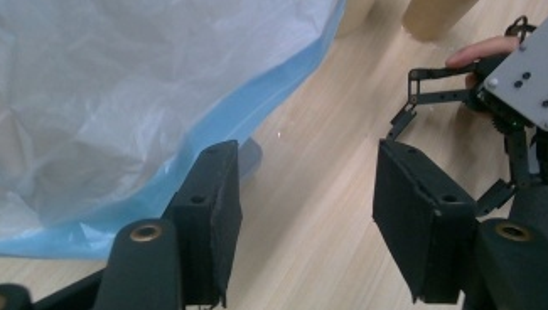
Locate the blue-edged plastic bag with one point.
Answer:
(85, 71)

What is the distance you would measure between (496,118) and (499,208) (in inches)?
2.96

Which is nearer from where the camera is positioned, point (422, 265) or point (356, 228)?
point (422, 265)

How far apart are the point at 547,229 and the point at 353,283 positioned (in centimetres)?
26.5

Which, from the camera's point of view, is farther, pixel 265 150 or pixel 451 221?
pixel 265 150

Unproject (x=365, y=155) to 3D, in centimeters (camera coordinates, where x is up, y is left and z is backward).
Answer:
(-0.1, -8.4, -33.8)

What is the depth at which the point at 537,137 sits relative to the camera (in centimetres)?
29.3

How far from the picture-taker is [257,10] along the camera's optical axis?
0.134 meters

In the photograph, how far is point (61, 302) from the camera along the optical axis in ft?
0.199

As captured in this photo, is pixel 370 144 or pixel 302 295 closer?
pixel 302 295

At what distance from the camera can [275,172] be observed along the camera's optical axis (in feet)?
1.035

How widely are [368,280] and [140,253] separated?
25.8 cm

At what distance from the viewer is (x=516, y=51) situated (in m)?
0.245

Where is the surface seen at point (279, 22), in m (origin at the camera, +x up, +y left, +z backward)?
(0.051, -0.002, -0.141)

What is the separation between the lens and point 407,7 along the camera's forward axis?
44.4cm

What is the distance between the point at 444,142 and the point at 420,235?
0.315m

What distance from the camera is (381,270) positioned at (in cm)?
29.4

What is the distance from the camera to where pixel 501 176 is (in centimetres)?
35.5
